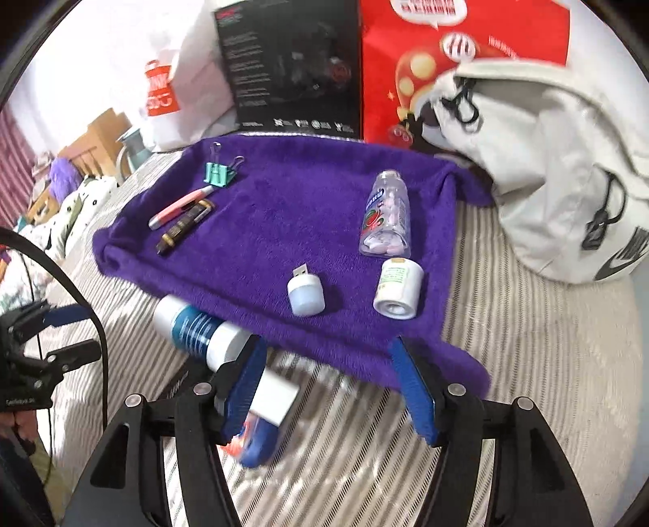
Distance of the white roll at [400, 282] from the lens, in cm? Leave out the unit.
15.0
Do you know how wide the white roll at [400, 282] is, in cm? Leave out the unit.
2.7
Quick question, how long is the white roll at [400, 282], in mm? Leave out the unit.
40
